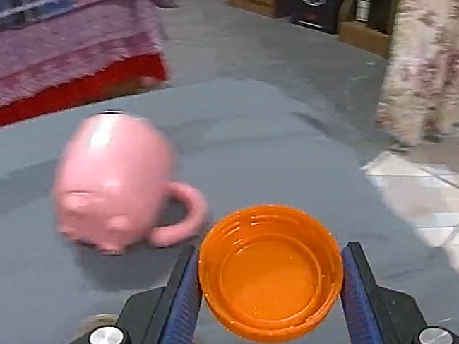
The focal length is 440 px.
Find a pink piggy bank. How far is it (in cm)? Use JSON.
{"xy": [114, 186], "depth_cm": 25.6}
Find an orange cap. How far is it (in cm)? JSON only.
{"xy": [270, 266], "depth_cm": 11.6}
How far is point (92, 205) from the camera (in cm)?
24.9
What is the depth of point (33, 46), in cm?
101.0
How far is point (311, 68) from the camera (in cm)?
178.6
